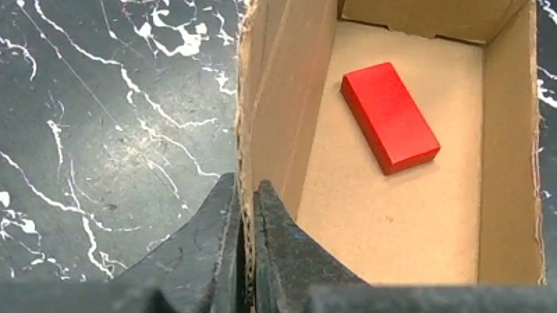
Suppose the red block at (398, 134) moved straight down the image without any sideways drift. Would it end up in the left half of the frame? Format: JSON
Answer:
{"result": "no"}
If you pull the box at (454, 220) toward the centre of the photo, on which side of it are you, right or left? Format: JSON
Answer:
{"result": "left"}
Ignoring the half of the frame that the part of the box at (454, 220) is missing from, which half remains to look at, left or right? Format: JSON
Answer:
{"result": "right"}
